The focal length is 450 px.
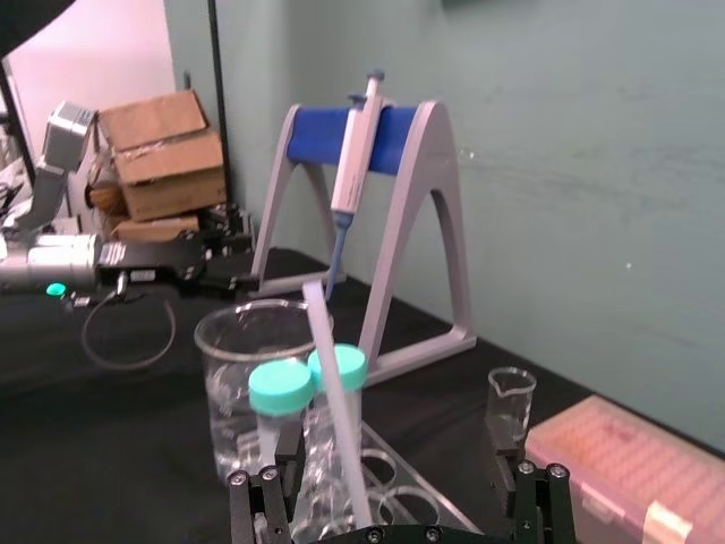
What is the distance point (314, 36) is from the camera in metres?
1.192

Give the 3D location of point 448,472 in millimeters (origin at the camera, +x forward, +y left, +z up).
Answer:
(345, -63, -150)

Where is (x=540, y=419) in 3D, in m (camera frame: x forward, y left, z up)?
(0.406, -0.159, -0.129)

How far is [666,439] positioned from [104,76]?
2664mm

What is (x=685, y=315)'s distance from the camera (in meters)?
0.603

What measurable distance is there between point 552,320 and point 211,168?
1.457 metres

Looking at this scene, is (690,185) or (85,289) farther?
(690,185)

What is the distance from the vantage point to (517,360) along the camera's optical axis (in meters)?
0.504

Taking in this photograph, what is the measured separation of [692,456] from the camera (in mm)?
289

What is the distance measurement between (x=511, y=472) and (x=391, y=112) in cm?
38.6

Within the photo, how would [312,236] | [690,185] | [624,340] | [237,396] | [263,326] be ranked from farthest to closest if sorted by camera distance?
[312,236], [624,340], [690,185], [263,326], [237,396]

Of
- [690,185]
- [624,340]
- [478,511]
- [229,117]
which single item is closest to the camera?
[478,511]

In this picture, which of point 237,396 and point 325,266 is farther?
point 325,266

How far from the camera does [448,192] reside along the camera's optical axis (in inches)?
17.44

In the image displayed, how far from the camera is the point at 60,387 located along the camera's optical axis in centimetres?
44.4

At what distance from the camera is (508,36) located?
0.734 m

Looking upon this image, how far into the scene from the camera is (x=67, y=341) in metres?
0.533

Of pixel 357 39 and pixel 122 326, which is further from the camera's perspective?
pixel 357 39

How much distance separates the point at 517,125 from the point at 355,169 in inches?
16.68

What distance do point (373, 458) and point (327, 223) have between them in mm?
428

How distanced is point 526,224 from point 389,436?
1.726 ft

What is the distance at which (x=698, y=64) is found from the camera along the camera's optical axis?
0.538 m

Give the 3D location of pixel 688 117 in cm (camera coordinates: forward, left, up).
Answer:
(55.7, -40.5, 20.4)
